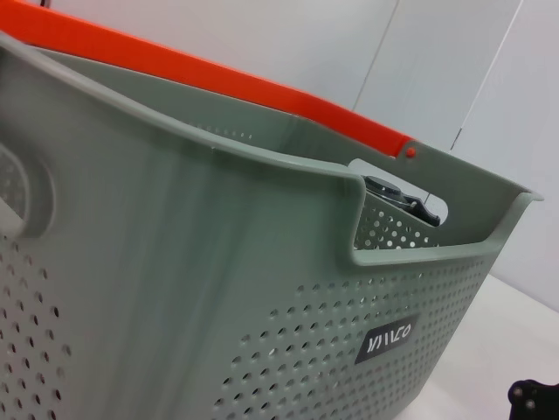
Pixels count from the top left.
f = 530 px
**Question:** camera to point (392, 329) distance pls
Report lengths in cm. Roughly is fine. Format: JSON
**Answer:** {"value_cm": 29}

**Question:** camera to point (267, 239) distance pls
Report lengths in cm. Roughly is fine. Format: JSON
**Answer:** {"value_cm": 18}

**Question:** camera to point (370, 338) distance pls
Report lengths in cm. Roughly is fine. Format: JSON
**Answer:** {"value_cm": 27}

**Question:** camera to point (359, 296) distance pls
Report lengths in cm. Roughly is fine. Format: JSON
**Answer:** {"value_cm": 24}

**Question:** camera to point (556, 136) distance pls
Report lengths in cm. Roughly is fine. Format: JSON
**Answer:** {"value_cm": 86}

